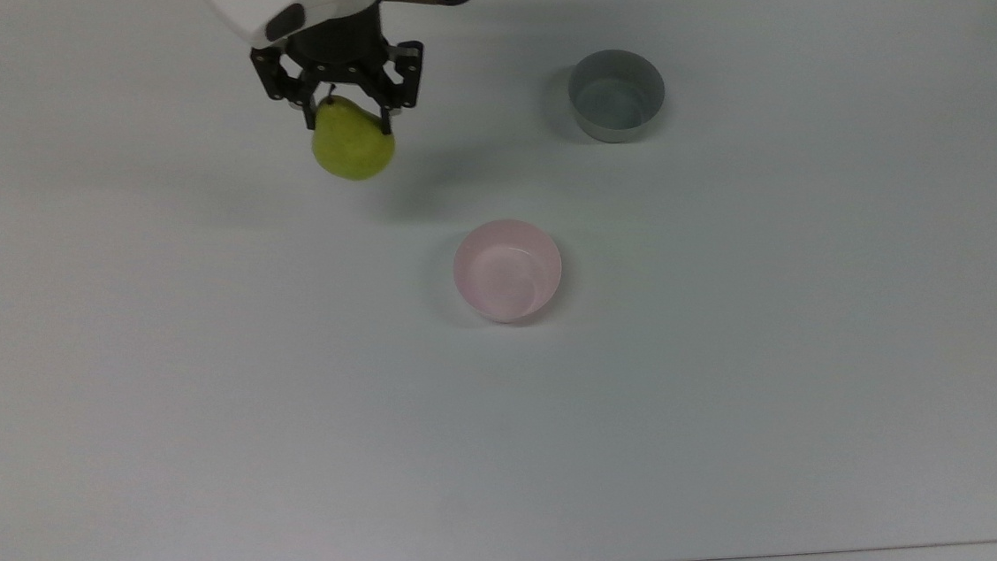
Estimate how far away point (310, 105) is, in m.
0.721
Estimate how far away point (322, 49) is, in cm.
61.4
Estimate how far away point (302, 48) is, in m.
0.618
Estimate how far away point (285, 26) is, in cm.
55.4
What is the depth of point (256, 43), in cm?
54.6
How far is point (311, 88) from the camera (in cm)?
68.2
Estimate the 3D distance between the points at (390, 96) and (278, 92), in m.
0.096
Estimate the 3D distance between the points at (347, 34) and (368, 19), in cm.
2.0
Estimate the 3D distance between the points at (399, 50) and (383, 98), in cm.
5.2
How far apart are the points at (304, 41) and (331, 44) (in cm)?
2.2
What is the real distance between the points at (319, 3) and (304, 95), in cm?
15.5
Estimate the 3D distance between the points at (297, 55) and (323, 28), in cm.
7.3
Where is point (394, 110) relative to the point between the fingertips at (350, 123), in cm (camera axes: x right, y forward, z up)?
4.7, -2.7, 0.8
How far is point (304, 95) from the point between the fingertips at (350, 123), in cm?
6.3
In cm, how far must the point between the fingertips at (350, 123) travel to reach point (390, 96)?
6.4
